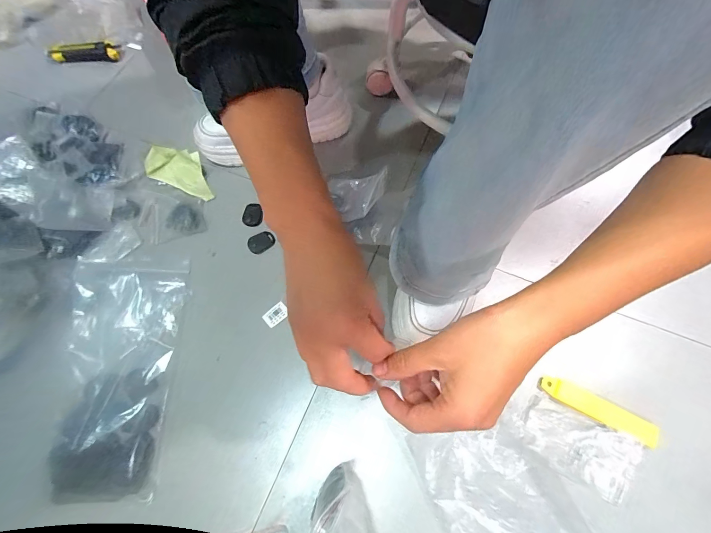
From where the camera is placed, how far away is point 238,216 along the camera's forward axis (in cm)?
50.7

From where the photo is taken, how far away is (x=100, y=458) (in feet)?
1.20

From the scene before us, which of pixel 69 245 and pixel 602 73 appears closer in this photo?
pixel 602 73

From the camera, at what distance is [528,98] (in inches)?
5.96

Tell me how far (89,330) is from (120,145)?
32.3 centimetres

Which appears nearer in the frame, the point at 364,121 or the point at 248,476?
the point at 248,476

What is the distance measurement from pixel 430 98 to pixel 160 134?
496 millimetres

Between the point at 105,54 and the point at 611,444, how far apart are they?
3.318 ft

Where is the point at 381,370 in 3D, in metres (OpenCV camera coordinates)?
(0.019, 0.074, 0.233)

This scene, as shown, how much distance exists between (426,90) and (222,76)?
1.620 ft

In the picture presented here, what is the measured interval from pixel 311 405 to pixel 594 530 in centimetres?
33.1

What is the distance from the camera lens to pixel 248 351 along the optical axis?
1.405 feet

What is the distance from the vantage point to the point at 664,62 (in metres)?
0.11

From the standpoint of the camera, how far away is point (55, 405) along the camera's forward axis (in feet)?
1.47

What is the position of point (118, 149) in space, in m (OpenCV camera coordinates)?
(-0.400, -0.198, 0.552)

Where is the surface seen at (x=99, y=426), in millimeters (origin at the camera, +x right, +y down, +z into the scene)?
(-294, 184, 377)

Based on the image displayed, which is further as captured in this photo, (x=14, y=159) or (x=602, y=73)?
(x=14, y=159)

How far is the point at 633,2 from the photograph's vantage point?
10.4 centimetres

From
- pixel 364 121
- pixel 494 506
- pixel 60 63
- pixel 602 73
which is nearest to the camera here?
pixel 602 73

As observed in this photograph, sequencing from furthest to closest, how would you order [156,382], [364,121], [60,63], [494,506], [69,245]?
[60,63], [364,121], [69,245], [156,382], [494,506]

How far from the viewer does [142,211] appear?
1.651 feet

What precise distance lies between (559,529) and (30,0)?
1214 millimetres

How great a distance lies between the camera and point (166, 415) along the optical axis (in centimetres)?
39.4
